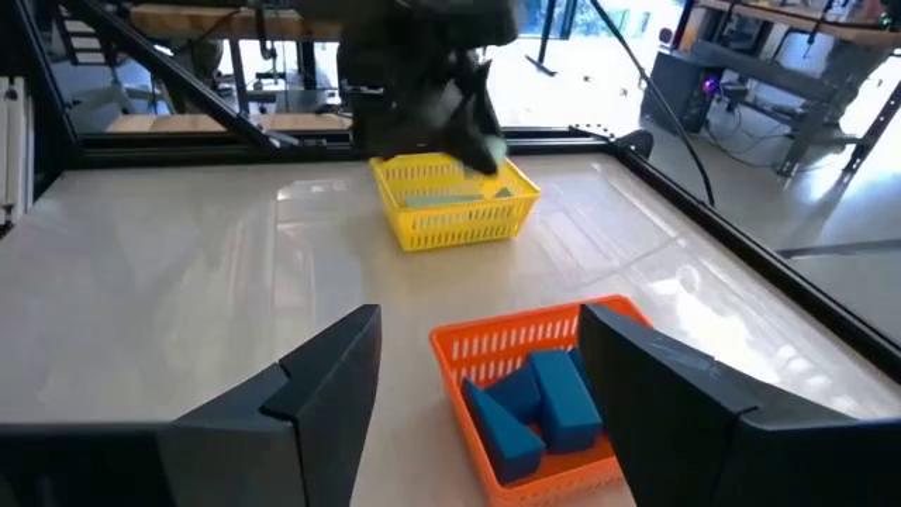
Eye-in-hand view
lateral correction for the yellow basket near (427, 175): Left.
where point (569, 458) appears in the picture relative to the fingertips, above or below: Below.
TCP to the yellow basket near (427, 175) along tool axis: 0.41m.
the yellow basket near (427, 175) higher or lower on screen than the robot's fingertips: Higher.
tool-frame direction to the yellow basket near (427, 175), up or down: Down.
